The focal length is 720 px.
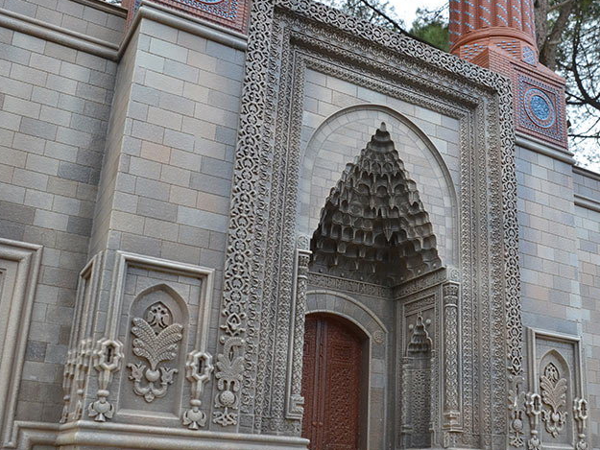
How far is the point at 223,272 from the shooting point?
6406 mm

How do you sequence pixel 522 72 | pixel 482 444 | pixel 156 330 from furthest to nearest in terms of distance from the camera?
1. pixel 522 72
2. pixel 482 444
3. pixel 156 330

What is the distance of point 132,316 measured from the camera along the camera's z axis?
5980 mm

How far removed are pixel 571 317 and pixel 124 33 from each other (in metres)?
5.94

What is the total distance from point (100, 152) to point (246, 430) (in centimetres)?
294

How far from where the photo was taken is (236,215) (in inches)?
260

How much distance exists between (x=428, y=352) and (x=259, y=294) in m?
2.59

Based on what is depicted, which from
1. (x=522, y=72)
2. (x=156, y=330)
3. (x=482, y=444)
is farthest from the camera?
(x=522, y=72)

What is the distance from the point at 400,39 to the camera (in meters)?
8.33

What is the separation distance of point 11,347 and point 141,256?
51.0 inches

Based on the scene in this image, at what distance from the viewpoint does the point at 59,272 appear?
647 centimetres

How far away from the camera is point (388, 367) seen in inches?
331

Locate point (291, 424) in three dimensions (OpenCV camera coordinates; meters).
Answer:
(-0.08, 1.79, 6.46)

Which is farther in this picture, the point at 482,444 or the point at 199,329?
the point at 482,444

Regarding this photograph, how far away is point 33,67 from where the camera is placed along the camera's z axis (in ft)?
22.7

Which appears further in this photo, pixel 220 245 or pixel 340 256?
pixel 340 256

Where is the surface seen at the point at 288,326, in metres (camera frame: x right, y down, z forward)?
(-0.11, 0.96, 6.80)

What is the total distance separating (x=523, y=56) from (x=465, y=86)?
4.58ft

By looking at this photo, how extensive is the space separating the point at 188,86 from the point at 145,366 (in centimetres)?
259

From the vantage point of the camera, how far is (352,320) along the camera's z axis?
8.43 m

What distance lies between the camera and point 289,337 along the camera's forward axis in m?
6.78

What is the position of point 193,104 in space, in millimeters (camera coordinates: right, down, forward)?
(-975, -1111, 6765)
